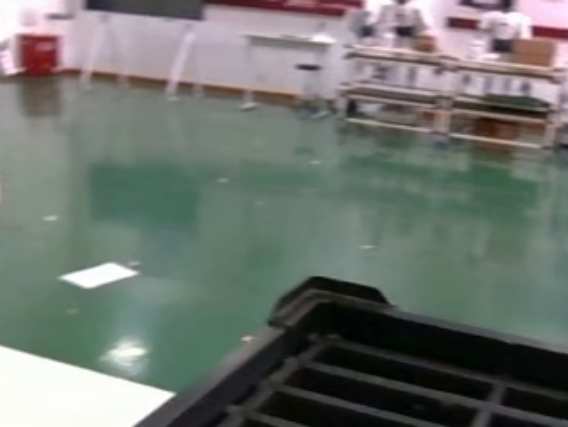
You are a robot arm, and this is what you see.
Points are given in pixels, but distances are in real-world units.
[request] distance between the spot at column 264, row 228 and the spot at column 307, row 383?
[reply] approx. 3.15 meters
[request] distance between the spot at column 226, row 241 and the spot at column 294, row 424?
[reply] approx. 3.03 meters
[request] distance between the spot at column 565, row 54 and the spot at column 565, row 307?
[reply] approx. 3.55 meters
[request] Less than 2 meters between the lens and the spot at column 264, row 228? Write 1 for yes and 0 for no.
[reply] 0
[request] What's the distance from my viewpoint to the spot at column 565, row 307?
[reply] approx. 2.79 meters
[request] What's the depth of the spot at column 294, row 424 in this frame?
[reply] approx. 0.43 meters
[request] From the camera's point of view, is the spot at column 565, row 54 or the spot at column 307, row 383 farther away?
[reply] the spot at column 565, row 54
